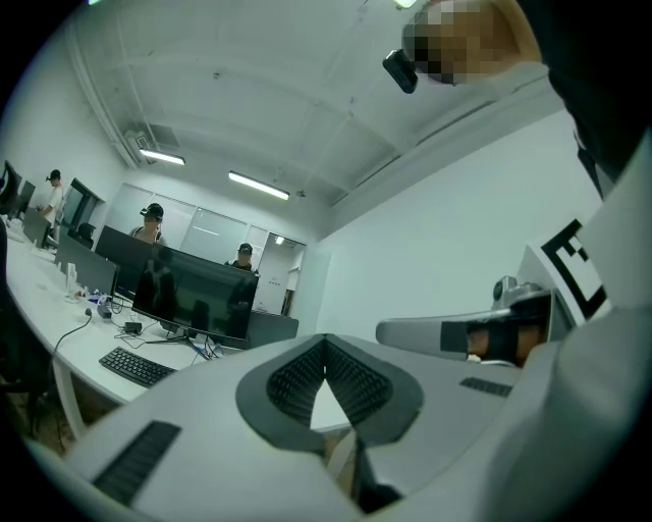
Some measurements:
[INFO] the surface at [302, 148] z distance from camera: 2.47 m
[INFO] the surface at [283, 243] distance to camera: 3.57 m
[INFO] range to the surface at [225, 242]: 2.87 m
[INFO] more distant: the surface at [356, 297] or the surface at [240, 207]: the surface at [240, 207]
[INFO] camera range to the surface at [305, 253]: 3.61 m
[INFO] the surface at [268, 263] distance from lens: 3.39 m
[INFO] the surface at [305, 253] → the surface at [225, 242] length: 1.78 m
